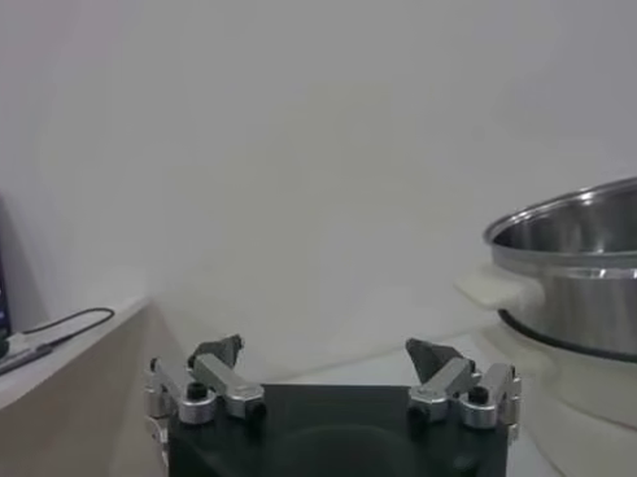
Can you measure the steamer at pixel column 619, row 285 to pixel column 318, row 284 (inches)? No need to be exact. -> 19 inches
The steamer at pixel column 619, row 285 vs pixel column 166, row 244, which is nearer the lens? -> the steamer at pixel column 619, row 285
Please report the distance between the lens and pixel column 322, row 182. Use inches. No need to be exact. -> 27 inches
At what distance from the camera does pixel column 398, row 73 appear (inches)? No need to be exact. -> 26 inches
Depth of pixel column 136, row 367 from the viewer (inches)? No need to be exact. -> 29 inches
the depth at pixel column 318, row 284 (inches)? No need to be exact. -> 28 inches
